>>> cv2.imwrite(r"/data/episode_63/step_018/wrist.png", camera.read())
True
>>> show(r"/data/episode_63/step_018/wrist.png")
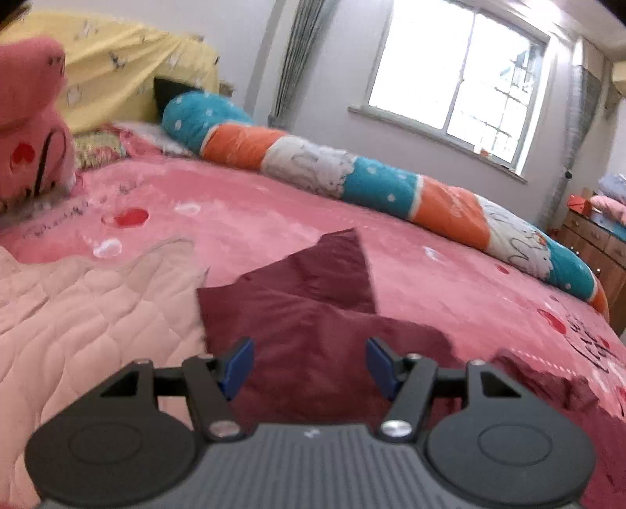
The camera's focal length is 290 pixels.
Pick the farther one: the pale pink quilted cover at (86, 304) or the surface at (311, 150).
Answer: the surface at (311, 150)
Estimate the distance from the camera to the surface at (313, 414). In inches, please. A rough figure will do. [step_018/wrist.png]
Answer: 6 inches
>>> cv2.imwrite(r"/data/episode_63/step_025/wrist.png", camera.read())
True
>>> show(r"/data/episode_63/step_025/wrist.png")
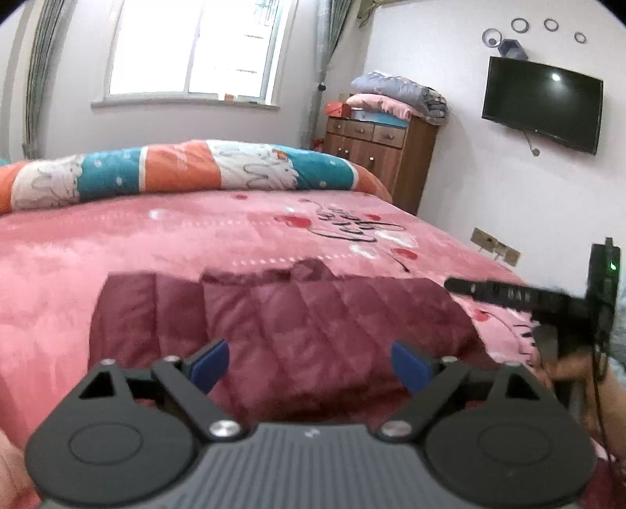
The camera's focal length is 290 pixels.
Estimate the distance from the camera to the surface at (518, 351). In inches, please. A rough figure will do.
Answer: 14 inches
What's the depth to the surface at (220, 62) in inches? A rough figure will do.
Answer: 67 inches
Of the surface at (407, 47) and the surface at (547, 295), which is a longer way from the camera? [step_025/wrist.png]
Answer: the surface at (407, 47)
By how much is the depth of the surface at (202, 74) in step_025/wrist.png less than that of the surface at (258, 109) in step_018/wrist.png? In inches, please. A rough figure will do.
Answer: 13 inches
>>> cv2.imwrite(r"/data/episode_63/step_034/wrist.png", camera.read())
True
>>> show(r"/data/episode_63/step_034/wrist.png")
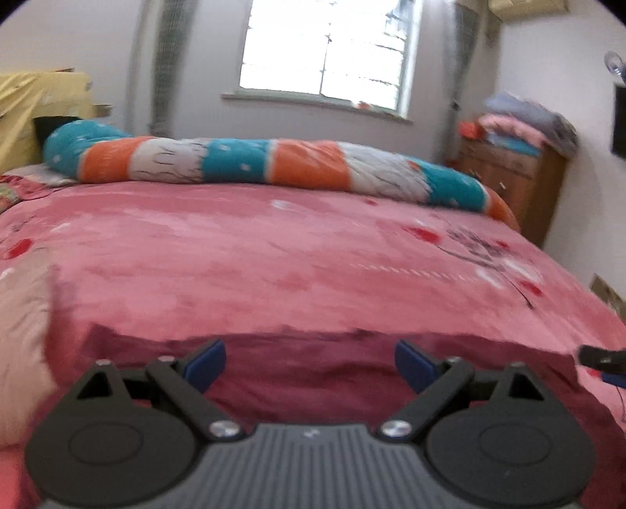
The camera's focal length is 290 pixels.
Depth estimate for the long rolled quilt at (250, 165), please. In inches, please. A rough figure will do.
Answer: 31 inches
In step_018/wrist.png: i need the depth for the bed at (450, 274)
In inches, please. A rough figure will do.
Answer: 21 inches
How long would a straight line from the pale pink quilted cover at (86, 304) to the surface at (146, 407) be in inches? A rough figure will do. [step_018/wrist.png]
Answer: 7 inches
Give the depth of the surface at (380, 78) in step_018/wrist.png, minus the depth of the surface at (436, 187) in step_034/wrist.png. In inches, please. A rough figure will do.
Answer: 38 inches
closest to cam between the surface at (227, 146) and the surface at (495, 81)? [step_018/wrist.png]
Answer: the surface at (227, 146)
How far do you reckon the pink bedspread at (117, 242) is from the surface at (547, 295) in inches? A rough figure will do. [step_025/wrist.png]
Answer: 25 inches
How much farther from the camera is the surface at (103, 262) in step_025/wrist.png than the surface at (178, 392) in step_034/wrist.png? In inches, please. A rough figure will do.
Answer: 12 inches
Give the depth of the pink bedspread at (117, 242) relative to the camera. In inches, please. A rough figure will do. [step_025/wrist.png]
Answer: 18 inches
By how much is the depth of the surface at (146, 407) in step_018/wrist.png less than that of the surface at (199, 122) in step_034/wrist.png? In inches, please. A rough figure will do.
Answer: 72 inches
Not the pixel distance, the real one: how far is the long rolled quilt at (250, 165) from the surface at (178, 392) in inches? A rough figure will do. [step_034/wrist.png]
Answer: 32 inches
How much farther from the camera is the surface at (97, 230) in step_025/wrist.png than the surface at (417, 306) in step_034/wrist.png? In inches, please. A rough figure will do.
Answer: 5 inches
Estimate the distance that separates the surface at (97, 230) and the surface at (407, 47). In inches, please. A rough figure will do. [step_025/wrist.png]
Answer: 85 inches
